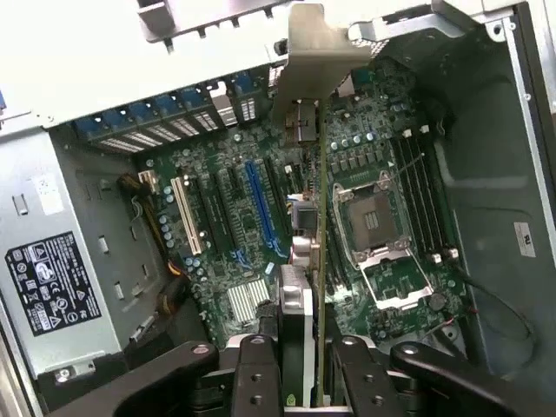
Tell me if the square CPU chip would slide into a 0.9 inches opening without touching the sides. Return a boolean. False
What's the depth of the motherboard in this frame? I'd say 15.0 inches.
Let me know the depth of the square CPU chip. 15.3 inches, roughly.
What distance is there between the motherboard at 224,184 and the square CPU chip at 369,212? About 6.6 inches apart.
